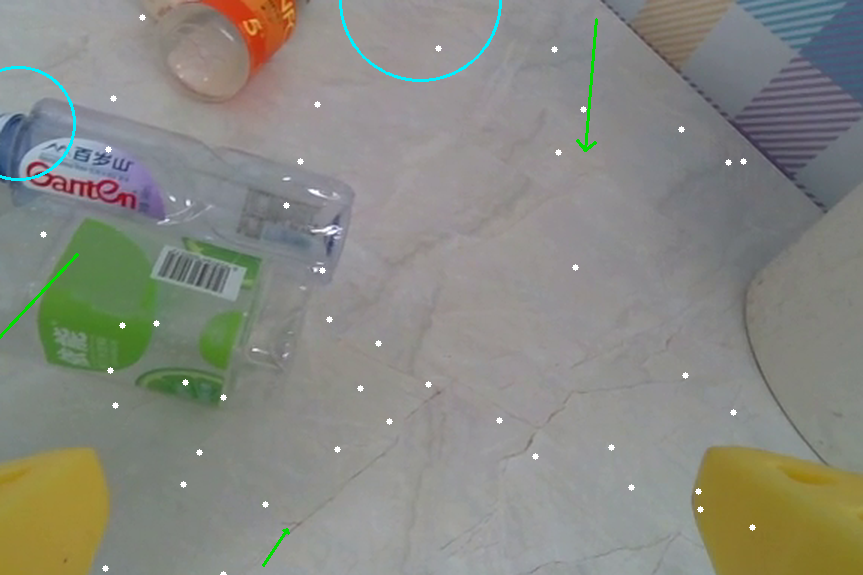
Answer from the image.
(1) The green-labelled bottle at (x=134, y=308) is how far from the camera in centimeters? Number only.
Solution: 22.0
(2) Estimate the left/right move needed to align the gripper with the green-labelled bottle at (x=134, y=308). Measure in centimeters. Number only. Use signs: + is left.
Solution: 9.8
